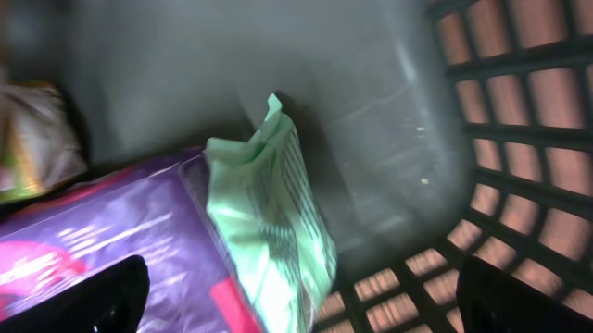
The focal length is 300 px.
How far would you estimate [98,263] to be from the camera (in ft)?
0.45

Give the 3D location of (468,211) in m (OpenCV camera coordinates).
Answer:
(0.106, 0.027, 0.186)

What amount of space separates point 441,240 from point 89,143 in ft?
0.73

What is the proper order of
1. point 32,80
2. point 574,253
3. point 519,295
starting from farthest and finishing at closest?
1. point 32,80
2. point 574,253
3. point 519,295

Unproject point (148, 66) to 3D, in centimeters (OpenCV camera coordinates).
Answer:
(-8.5, -5.8, 17.1)

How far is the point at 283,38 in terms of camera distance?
172 millimetres

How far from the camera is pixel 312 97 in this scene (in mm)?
181

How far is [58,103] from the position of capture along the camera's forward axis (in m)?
0.16

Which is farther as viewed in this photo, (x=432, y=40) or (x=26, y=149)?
(x=432, y=40)

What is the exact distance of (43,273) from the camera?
0.14m

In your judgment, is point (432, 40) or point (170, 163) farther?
point (432, 40)

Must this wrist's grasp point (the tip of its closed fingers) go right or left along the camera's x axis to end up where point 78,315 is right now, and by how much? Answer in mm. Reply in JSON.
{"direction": "left", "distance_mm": 49}

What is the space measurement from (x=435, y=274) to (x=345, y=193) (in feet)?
0.23

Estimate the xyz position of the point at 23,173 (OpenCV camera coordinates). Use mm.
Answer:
(-129, 3, 140)

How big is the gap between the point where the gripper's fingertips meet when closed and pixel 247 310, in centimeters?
7.2

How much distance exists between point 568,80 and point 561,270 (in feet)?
0.27

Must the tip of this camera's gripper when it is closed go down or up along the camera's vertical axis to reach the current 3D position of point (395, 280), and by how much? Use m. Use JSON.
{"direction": "down", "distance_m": 0.035}

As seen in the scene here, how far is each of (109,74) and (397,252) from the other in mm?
206

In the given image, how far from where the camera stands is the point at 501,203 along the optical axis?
166 millimetres

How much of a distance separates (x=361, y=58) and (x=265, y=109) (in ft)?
0.21

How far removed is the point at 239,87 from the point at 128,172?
76 mm

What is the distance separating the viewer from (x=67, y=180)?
159mm

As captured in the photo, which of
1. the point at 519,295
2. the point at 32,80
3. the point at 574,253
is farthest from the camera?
the point at 32,80

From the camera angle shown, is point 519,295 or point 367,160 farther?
point 367,160

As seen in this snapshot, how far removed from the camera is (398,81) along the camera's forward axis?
0.596 feet

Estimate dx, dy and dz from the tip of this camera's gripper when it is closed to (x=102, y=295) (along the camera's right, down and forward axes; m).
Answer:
(-0.048, -0.001, -0.020)

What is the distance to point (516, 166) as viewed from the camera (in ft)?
0.50
